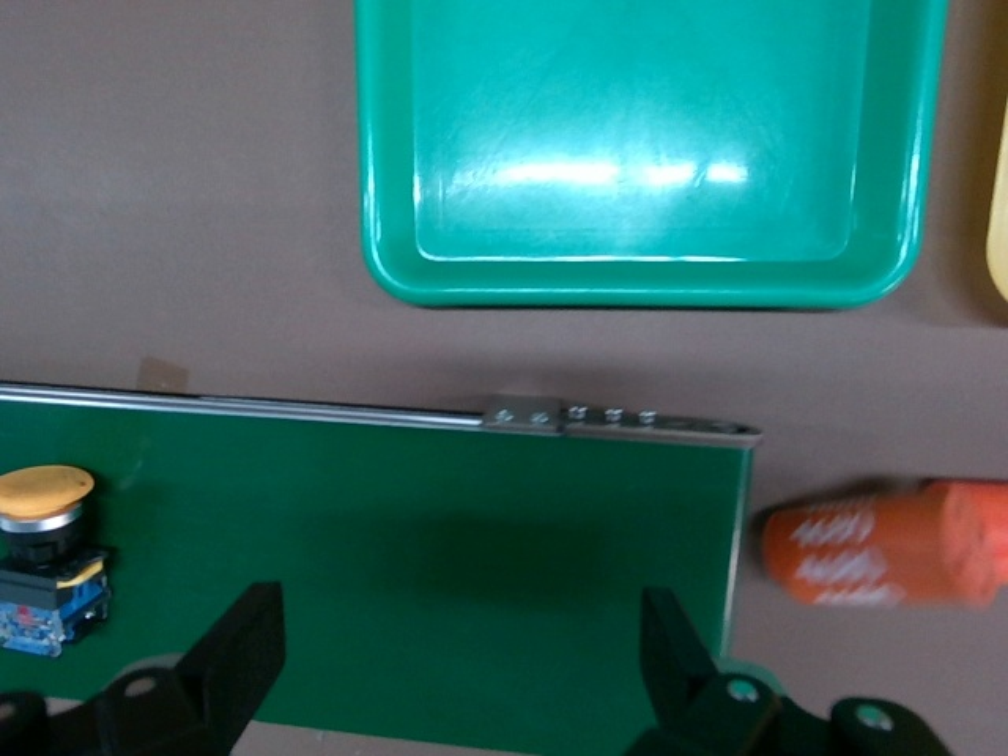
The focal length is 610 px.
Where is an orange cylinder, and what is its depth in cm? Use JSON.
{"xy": [882, 544], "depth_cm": 27.6}
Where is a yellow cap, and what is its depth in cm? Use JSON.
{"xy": [44, 492], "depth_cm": 25.2}
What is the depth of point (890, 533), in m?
0.275
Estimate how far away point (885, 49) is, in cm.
26.7
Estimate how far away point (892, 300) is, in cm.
29.2
